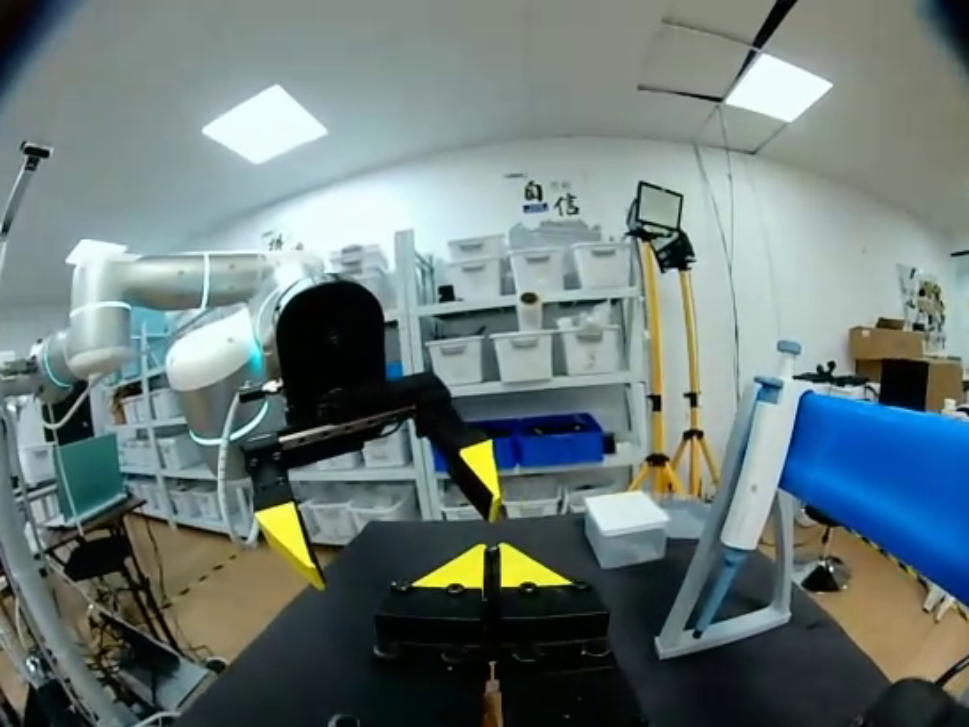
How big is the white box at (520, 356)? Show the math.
True size ≈ 24.8 cm
Endpoints: (498, 358), (551, 354)
Size in pixels = √((551 − 498)² + (358 − 354)²) = 53 px
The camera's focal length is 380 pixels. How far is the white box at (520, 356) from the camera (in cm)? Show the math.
Depth = focal length × true size / size in pixels = 380 × 24.8 / 53 = 177.8 cm
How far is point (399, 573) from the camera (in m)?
0.530
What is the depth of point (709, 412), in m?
2.206
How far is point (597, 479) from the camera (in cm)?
220.2
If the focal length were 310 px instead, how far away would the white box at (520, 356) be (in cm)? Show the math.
Depth = focal length × true size / size in pixels = 310 × 24.8 / 53 = 145.1 cm
